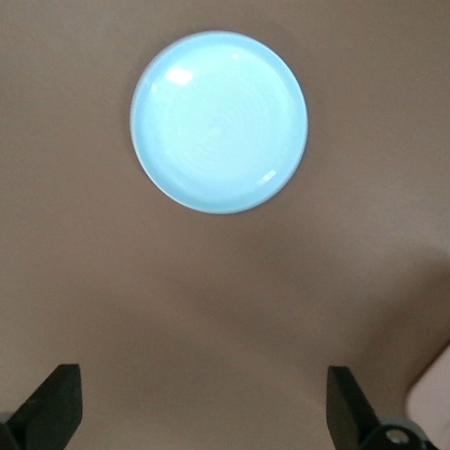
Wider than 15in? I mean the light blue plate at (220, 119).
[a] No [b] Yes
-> a
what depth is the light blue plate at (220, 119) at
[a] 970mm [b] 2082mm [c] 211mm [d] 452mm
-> d
